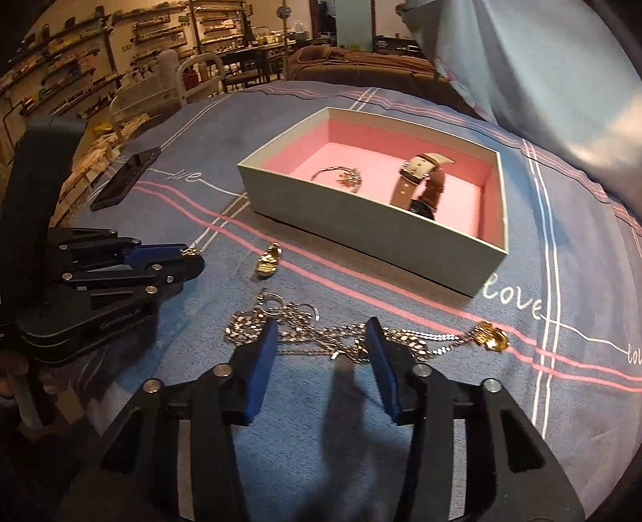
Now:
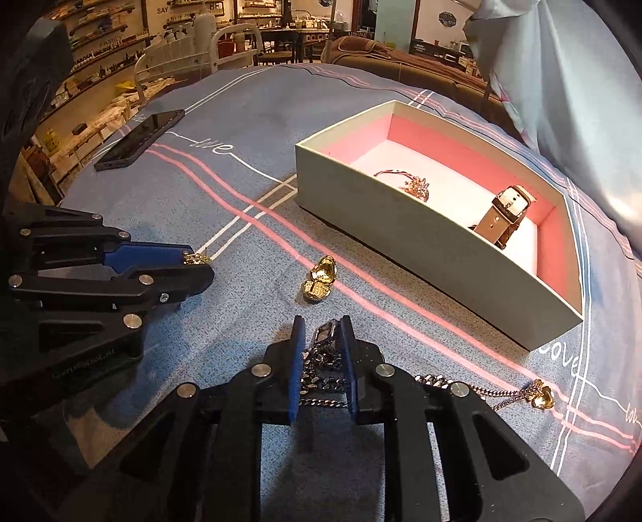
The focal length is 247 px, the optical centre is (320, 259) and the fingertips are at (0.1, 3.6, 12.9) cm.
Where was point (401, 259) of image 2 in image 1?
[332, 235]
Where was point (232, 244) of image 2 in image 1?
[205, 249]
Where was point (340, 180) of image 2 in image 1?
[277, 185]
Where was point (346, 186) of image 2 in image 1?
[283, 189]
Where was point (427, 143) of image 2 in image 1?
[366, 138]
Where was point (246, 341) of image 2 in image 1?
[216, 312]
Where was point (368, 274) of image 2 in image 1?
[306, 251]
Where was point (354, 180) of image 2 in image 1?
[288, 184]
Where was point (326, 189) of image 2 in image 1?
[266, 194]
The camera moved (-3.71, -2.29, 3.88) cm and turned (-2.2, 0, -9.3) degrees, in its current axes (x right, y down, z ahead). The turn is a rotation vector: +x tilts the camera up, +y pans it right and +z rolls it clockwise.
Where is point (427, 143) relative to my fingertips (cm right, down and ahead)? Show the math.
Same point in image 1: (366, 138)
Lens distortion: too large to triangulate
Depth by eye ≈ 21.5 cm
Right of the camera ≈ 10.9 cm
Down from the camera ≈ -11.8 cm
Offset = (right, down, depth) - fingertips = (10.9, -11.8, 21.5) - (0.1, 3.6, 12.9) = (10.8, -15.4, 8.6) cm
Between the fingers? no
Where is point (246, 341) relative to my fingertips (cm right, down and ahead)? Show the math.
Same point in image 1: (216, 312)
Lens distortion: small
With the camera's turn undone = (216, 312) rotated by (2.2, 0, 9.3) degrees = (210, 285)
Disparity in y = 285 - 341 = -56 px
Pixels from centre = 285 - 259 = 26 px
Depth = (focal length × move down - pixels from centre × move ahead) / disparity = (247 × (-2.29) - 26 × 3.88) / (-56) = (-565.63 - 100.88) / (-56) = -666.51 / (-56) = 11.9 cm
Right of the camera ≈ -3.8 cm
Down from the camera ≈ 4.2 cm
Offset = (right, down, depth) - fingertips = (-3.8, 4.2, 11.9) - (0.1, 3.6, 12.9) = (-3.9, 0.6, -1.0) cm
Between the fingers? maybe
